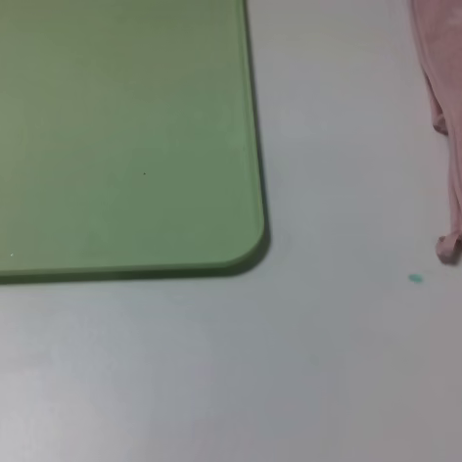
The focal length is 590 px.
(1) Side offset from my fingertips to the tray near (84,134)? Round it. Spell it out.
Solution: nine centimetres to the left
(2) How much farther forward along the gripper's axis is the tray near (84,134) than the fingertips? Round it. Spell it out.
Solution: thirty-four centimetres
